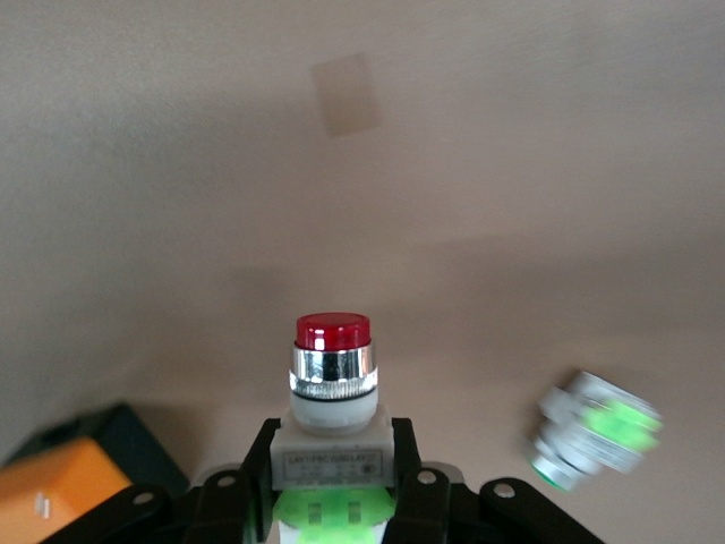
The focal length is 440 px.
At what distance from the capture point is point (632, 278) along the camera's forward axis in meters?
0.213

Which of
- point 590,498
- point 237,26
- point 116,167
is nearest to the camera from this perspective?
point 237,26

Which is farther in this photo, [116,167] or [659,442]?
[659,442]

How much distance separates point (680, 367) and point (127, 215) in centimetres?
29.3

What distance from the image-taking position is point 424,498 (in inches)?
4.22

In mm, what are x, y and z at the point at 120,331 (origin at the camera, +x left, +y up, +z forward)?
(131, -29, 233)

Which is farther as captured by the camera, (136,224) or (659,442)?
(659,442)

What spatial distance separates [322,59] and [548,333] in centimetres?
17.0

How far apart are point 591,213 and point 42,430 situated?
32.4cm

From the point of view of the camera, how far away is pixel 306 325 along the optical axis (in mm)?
139

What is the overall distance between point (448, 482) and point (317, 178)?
0.135 m

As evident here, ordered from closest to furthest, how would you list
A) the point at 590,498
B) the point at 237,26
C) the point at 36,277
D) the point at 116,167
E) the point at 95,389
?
the point at 237,26
the point at 116,167
the point at 36,277
the point at 95,389
the point at 590,498

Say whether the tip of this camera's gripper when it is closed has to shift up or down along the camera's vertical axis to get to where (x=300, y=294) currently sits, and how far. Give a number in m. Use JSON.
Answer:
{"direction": "up", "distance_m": 0.054}

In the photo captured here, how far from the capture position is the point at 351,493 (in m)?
0.134

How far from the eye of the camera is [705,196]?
19.6 centimetres

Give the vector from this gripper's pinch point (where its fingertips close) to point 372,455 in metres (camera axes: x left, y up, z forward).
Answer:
(-0.012, 0.008, -0.031)

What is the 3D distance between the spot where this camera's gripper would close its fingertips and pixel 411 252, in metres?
0.093

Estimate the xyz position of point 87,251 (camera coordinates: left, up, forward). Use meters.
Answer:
(0.137, 0.013, 0.214)

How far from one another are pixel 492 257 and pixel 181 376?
17.9 centimetres

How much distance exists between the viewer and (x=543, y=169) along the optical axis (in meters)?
0.193

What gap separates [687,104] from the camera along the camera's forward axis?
181 millimetres

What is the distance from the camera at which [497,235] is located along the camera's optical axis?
20.6 cm

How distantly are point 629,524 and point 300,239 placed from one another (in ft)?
0.923

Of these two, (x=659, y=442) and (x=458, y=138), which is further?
(x=659, y=442)

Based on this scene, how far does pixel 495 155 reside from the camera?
191 millimetres

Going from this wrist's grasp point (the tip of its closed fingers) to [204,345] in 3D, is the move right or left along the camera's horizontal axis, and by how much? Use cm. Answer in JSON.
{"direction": "left", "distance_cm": 7.6}

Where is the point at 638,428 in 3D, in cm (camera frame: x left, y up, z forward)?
(-13.7, -7.7, 21.9)
